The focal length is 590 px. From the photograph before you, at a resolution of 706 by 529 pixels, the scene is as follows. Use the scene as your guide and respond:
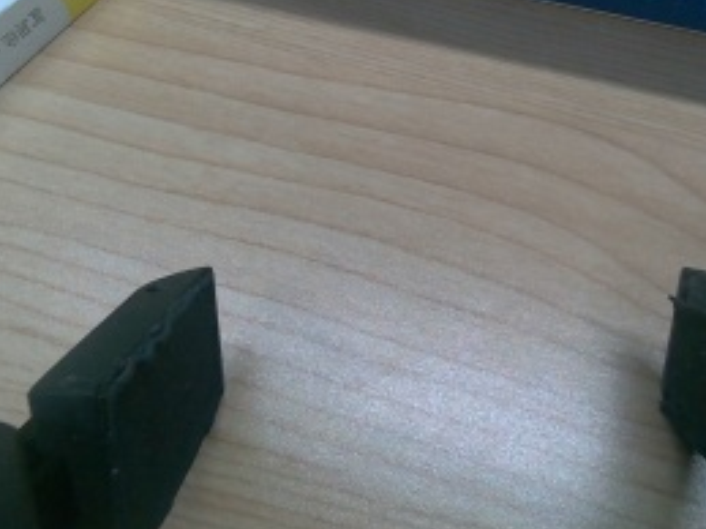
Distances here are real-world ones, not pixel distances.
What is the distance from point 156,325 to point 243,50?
9.6 centimetres

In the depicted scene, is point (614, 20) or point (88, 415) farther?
point (614, 20)

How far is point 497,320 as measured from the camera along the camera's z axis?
108 mm

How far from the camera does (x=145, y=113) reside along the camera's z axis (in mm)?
138

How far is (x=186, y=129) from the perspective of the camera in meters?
0.135

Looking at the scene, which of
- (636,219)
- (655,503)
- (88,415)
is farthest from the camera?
(636,219)

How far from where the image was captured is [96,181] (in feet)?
0.422

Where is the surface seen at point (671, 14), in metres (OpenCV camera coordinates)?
(0.078, -0.061, 0.139)

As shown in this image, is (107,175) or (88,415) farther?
(107,175)

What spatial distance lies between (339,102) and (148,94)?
4.4 centimetres

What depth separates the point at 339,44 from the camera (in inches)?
5.73

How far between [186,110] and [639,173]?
0.101 metres

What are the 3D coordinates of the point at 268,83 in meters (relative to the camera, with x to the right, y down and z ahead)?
(-0.019, -0.042, 0.140)

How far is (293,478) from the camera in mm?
96

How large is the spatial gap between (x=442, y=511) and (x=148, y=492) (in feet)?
0.152

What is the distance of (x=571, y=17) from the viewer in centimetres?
14.6

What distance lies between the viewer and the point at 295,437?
99 millimetres

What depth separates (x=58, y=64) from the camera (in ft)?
0.482

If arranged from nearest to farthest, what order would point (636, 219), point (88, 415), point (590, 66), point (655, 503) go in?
point (88, 415) < point (655, 503) < point (636, 219) < point (590, 66)

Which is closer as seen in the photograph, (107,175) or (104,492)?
(104,492)

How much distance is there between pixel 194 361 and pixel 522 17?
0.390 feet

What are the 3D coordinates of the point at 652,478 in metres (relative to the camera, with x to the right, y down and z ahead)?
(0.049, 0.035, 0.092)

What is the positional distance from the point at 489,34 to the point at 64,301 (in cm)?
11.3
